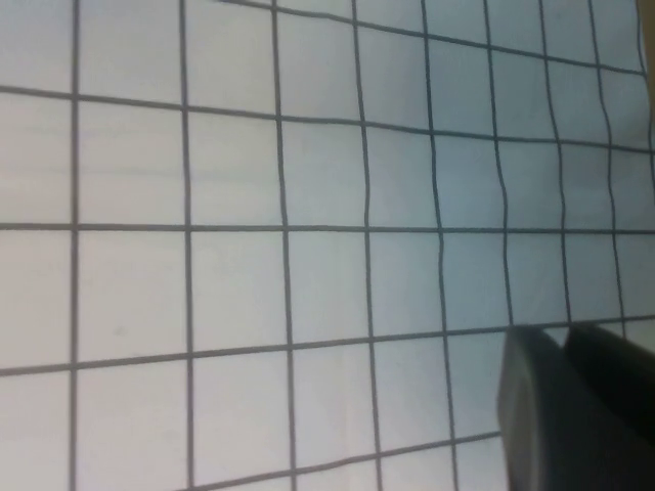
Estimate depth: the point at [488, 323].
30.9 cm
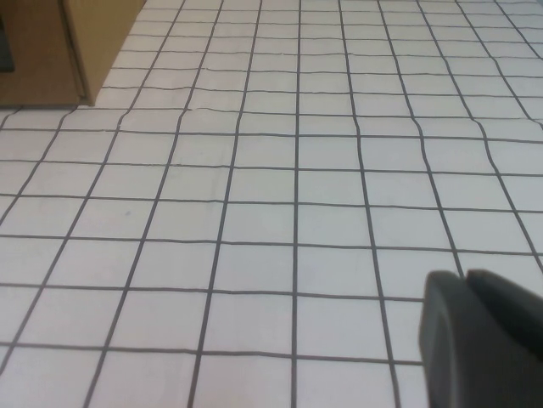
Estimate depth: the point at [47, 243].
32.2 cm
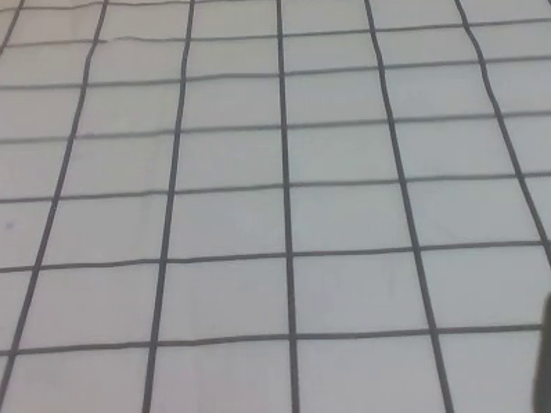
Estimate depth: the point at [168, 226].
33.1 cm
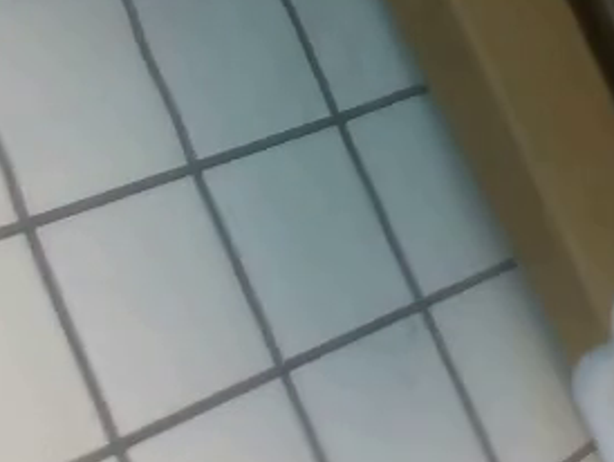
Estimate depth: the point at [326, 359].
31.3 cm
